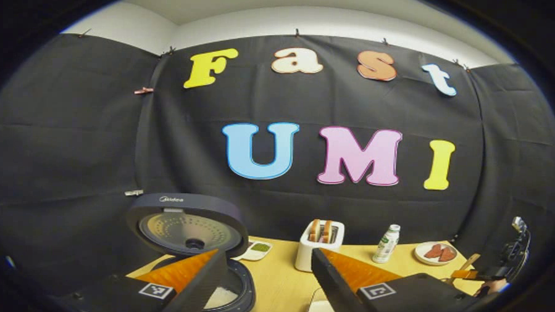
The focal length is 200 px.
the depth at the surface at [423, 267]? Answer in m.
0.443m
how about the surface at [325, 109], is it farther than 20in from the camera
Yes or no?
yes
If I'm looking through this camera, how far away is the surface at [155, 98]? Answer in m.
0.923m
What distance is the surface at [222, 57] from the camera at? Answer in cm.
85.3cm
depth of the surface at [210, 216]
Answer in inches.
11.0in
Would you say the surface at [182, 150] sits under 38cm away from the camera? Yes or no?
no
